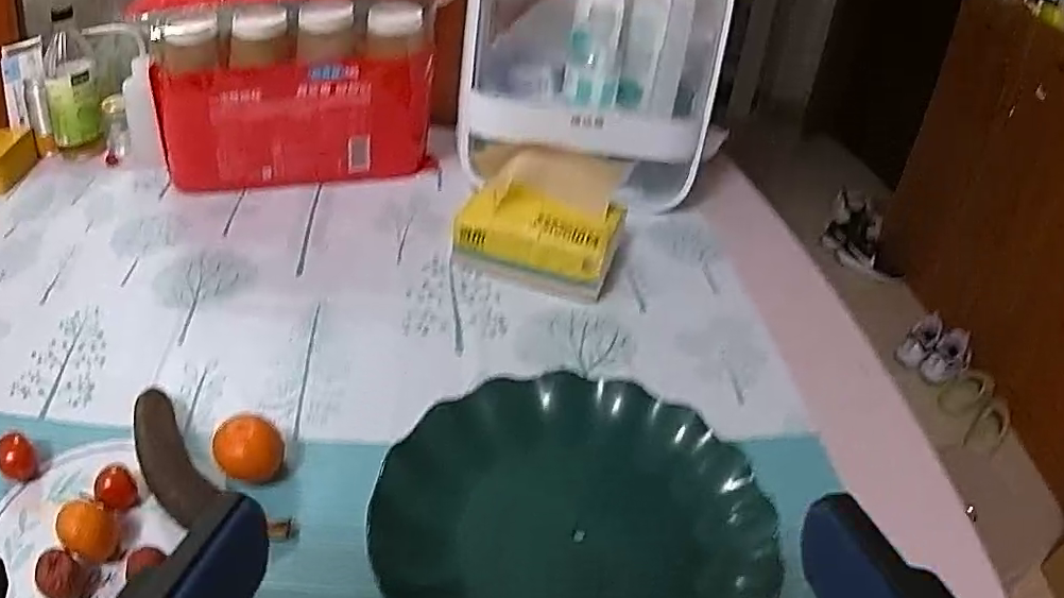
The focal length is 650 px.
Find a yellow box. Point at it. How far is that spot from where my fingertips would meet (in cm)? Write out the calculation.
Where the fingertips would meet: pixel (540, 488), depth ≈ 12.9 cm
Yellow box: pixel (511, 223), depth ≈ 54.5 cm
Forward = object depth - fingertip depth = 54.5 - 12.9 = 41.6 cm
Right of the fingertips ≈ -2.1 cm
Down from the fingertips ≈ -10.9 cm
Straight-line distance = sqrt(forward^2 + right^2 + down^2) = sqrt(41.6^2 + (-2.1)^2 + (-10.9)^2) = 43.1 cm
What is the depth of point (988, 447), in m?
1.482
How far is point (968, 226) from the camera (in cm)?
172.0
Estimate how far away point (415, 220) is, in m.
0.630
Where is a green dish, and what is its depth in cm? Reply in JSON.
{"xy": [570, 544], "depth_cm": 36.5}
